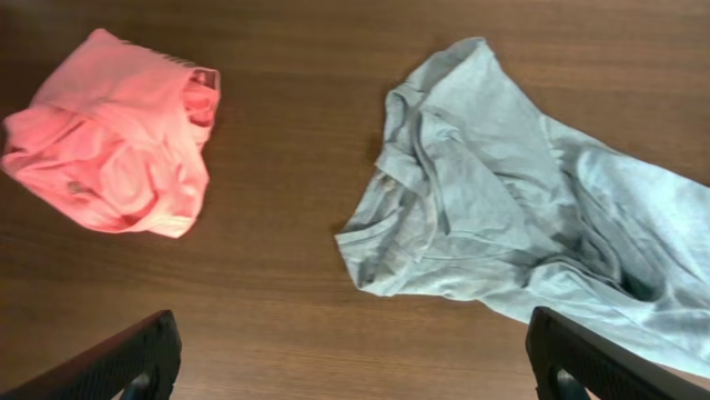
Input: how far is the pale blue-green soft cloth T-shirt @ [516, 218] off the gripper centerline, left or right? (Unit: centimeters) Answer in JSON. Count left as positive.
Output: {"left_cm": -17.4}
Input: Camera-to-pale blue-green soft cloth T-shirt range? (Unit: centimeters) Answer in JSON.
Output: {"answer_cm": 38.8}
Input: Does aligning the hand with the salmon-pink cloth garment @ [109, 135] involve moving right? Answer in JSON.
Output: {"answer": false}
